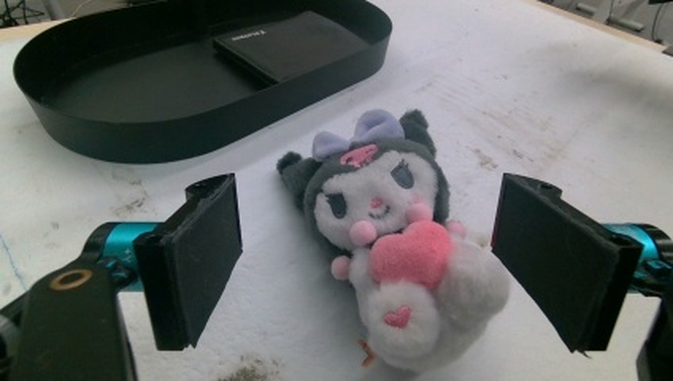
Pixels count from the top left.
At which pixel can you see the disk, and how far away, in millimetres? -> I can't spot any disk.
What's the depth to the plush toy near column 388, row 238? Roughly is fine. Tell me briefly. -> The plush toy near column 388, row 238 sits 126 mm from the camera.
